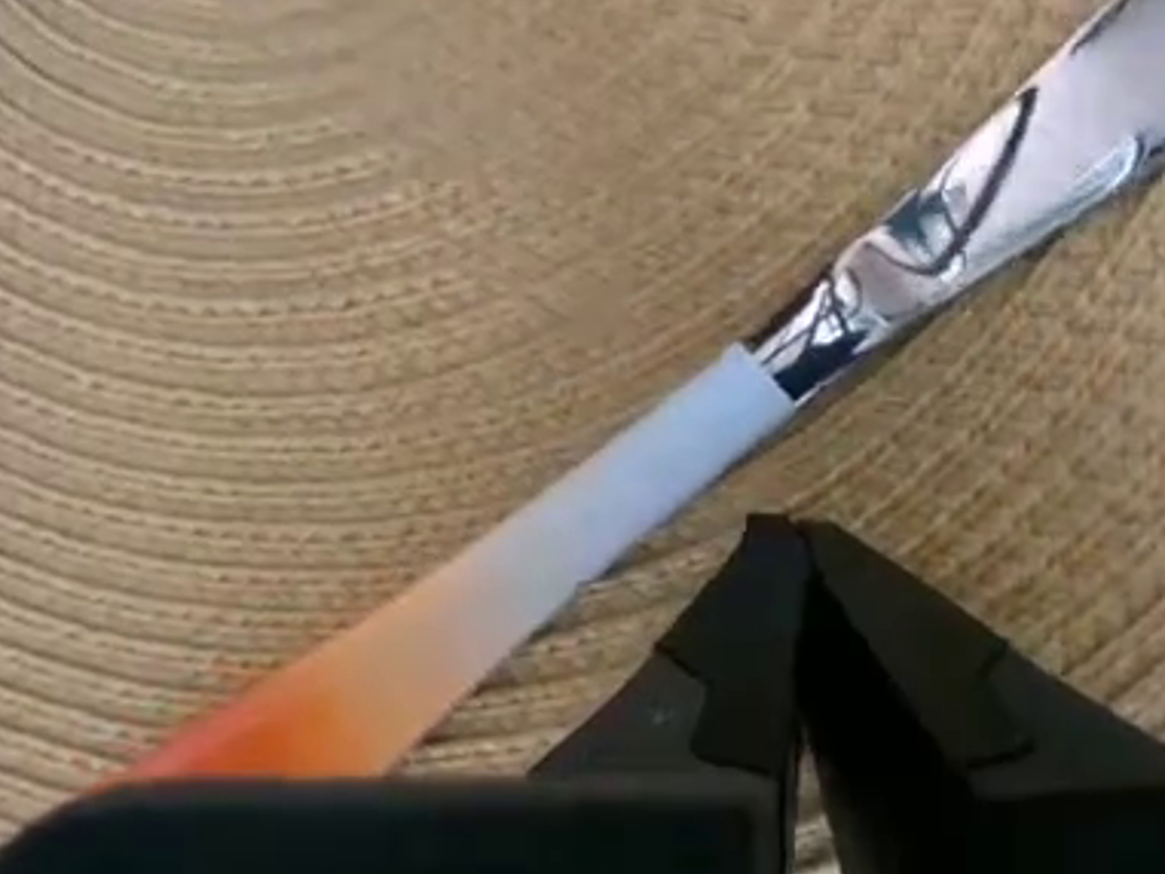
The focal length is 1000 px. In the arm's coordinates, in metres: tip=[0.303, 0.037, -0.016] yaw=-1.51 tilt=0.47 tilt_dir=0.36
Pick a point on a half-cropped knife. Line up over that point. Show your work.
Half-cropped knife: pixel (967, 187)
Where the gripper would land: (812, 568)
Gap right in the picture ≈ 0.016 m
Gap up in the picture ≈ 0.039 m
Picture right, in the arm's axes = (cos(yaw), sin(yaw)) = (cos(-1.51), sin(-1.51)) = (0.061, -0.998)
Picture up, in the arm's axes = (-sin(yaw), cos(yaw)) = (0.998, 0.061)
Move = gap right × picture right + gap up × picture up = 0.016 × (0.061, -0.998) + 0.039 × (0.998, 0.061) = (0.040, -0.014) m
Goal = tip + move = (0.303, 0.037) + (0.040, -0.014) = (0.343, 0.023) m
Length of the move = √(0.040² + (-0.014)²) = 0.042 m
Already lined up (within 0.02 m)? 0.042 ≥ 0.02, so no
